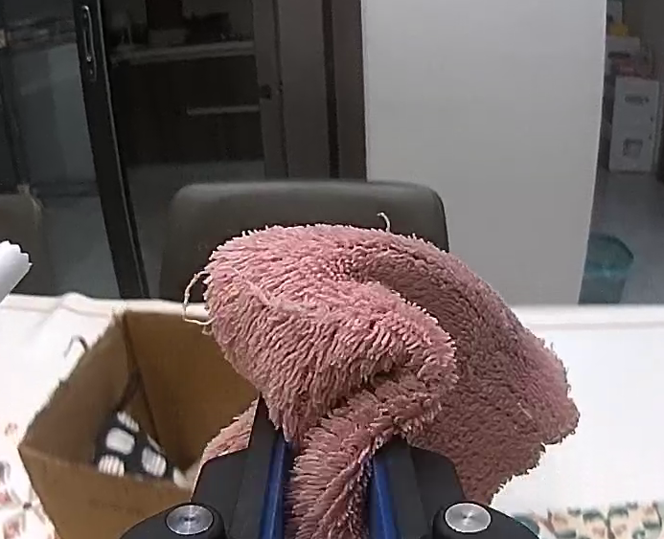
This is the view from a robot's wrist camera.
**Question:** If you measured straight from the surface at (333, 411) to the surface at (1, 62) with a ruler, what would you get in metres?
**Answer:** Roughly 1.88m

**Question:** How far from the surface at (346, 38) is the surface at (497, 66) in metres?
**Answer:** Roughly 0.37m

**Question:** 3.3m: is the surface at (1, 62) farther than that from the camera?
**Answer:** No

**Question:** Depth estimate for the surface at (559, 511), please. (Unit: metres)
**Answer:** Roughly 0.40m

